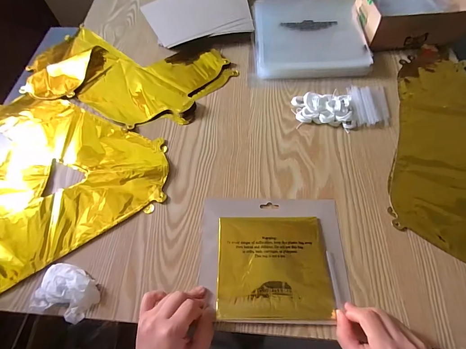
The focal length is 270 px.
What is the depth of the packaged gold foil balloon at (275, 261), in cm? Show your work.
Edges: (199, 266), (346, 267)
Actual size ≈ 20.0 cm
Size in the image = √((346 - 199)² + (267 - 266)²) = 147 px
Distance from the camera = focal length · actual size / size in the image = 270 · 20.0 / 147 = 36.7 cm
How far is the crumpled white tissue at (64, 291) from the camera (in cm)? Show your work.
Edges: (41, 281), (99, 302)
Actual size ≈ 7.9 cm
Size in the image = √((99 - 41)² + (302 - 281)²) = 62 px
Distance from the camera = focal length · actual size / size in the image = 270 · 7.9 / 62 = 34.4 cm
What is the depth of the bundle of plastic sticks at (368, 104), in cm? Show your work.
Edges: (348, 88), (388, 124)
Actual size ≈ 9.5 cm
Size in the image = √((388 - 348)² + (124 - 88)²) = 54 px
Distance from the camera = focal length · actual size / size in the image = 270 · 9.5 / 54 = 47.5 cm
